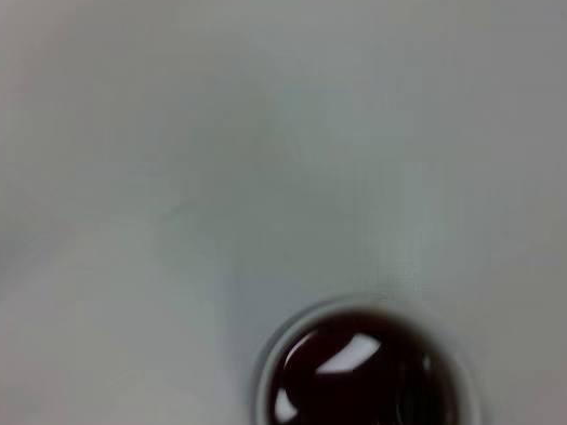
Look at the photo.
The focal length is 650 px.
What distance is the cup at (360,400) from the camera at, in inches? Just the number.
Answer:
12.4
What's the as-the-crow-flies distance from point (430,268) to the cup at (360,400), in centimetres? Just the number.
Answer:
7.5
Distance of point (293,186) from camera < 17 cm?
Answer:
no
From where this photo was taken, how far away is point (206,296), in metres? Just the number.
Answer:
0.334
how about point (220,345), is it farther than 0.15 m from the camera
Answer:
yes
